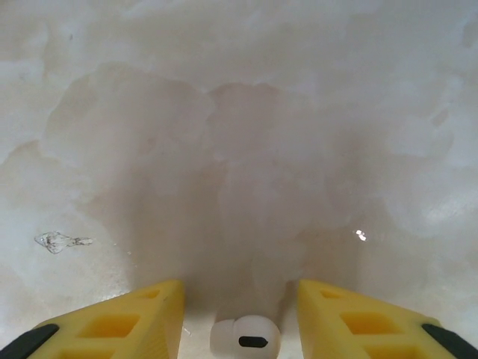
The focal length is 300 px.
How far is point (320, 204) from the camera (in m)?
0.090
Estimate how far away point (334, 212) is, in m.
0.090
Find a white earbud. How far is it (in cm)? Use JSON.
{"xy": [251, 336], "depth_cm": 8.6}
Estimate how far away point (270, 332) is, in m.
0.088
